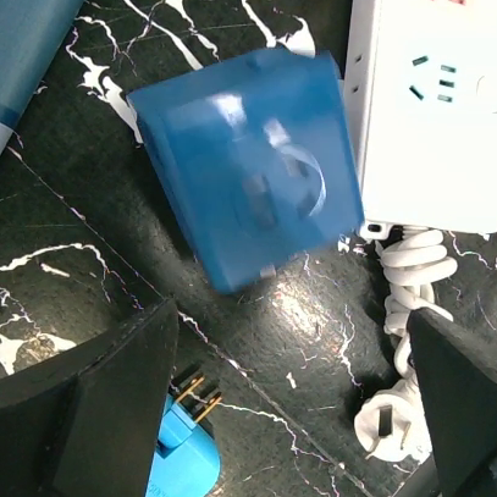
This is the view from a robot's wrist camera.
Are my fingertips within 19 centimeters of the blue plug at column 185, row 467?
yes
